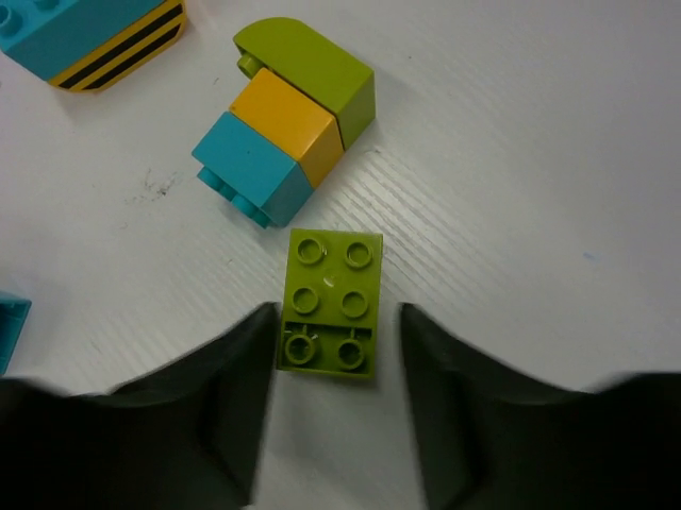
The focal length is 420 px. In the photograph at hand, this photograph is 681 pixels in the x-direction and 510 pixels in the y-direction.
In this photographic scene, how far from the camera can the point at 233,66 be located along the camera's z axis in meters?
0.17

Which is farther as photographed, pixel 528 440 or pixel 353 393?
pixel 353 393

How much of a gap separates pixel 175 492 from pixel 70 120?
172mm

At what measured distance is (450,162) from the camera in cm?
15.8

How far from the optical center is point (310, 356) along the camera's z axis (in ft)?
0.43

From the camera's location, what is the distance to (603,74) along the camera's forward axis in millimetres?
157

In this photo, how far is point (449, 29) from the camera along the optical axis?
0.17 meters

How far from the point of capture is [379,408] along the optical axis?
148mm

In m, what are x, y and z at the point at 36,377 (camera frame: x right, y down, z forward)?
(-0.118, 0.049, 0.162)

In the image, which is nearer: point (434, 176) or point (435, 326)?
point (435, 326)

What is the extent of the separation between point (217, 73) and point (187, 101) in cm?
1.7

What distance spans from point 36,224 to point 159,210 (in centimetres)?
5.4

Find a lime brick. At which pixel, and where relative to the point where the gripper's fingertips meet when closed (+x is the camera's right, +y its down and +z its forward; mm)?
[331,303], offset (-2, -5, -14)

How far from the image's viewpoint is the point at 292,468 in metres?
0.15

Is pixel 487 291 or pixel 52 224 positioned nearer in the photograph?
pixel 487 291

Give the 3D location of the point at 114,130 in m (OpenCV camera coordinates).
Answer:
(-0.094, -0.052, 0.175)

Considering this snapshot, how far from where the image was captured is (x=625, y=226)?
5.83 inches
